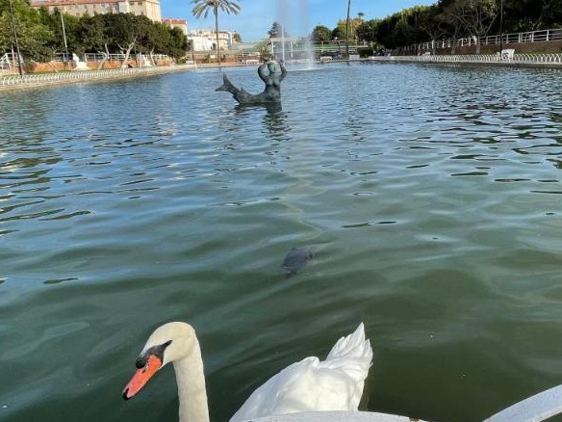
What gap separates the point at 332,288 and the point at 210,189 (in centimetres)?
388

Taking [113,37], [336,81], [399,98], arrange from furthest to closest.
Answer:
[113,37]
[336,81]
[399,98]

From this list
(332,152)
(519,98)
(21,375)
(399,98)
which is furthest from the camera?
(399,98)

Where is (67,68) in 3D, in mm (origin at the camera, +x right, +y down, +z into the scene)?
(-25802, -18051, 65122)

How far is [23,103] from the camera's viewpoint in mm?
25337

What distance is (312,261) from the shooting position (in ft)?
17.0

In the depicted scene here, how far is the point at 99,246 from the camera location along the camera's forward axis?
6.12 metres

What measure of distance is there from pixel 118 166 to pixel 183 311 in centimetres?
636

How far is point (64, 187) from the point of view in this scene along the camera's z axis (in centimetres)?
884

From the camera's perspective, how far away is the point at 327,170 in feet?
28.5

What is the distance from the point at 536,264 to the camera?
458 centimetres

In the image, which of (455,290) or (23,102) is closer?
(455,290)

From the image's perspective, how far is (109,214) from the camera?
284 inches

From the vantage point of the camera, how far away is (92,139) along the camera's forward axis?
13.8m

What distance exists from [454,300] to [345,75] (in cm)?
3857

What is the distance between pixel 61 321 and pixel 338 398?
268 cm

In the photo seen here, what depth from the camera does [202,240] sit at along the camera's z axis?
5.99m

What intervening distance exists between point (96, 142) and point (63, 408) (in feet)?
34.8

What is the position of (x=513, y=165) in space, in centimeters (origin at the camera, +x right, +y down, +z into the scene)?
(389, -77, 787)

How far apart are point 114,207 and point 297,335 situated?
14.3 ft

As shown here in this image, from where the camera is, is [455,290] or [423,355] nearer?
[423,355]

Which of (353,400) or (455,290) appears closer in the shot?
(353,400)

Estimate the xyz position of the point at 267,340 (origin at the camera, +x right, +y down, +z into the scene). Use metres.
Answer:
(-0.07, 0.94, 4.01)
